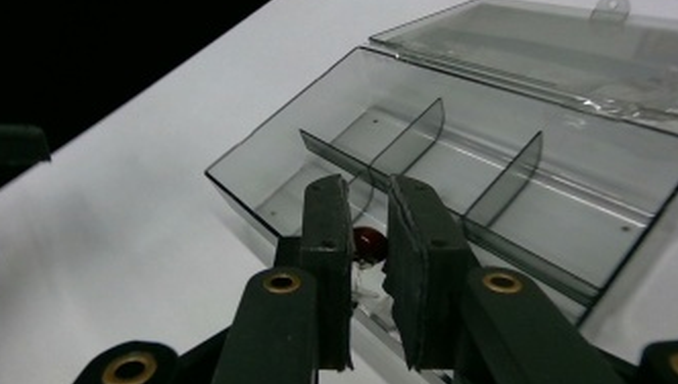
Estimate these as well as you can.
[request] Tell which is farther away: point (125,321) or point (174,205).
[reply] Point (174,205)
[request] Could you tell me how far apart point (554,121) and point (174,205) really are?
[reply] 234 mm
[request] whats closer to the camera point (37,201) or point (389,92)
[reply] Point (389,92)
